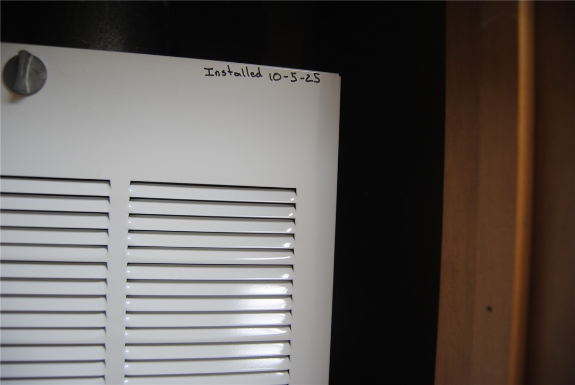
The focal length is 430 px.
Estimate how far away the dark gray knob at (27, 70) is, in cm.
30.2
